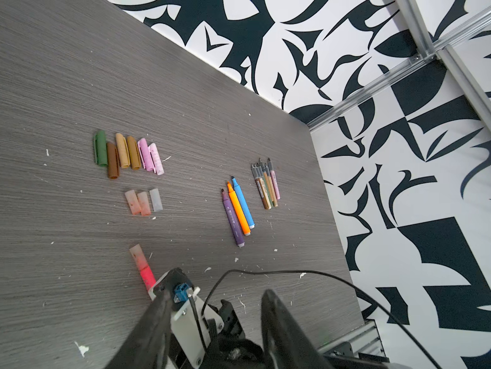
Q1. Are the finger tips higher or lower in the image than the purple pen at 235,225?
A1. lower

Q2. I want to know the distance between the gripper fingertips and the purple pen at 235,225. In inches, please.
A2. roughly 14.8 inches

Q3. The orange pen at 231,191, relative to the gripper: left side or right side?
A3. right

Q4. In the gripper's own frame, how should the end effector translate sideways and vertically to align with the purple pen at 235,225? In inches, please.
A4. 2.0 inches right, 7.9 inches down

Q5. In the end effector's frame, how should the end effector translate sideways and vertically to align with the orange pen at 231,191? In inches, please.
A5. 1.7 inches right, 6.0 inches down

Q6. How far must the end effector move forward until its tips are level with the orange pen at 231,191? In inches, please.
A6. roughly 14.7 inches

